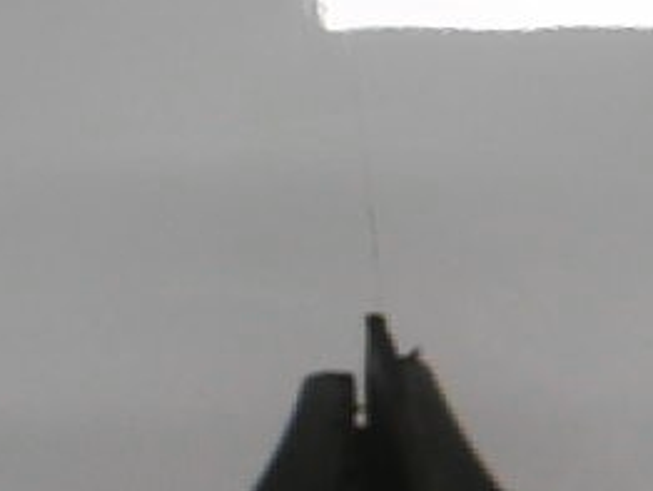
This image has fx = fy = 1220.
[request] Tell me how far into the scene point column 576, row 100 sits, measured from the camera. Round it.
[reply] about 30 centimetres
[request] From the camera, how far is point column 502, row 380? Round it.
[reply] about 30 centimetres
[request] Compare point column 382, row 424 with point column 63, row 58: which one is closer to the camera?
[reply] point column 382, row 424
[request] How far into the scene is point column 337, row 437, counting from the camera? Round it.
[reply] about 10 centimetres
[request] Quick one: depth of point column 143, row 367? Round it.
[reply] about 31 centimetres
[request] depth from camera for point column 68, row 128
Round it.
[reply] about 31 centimetres
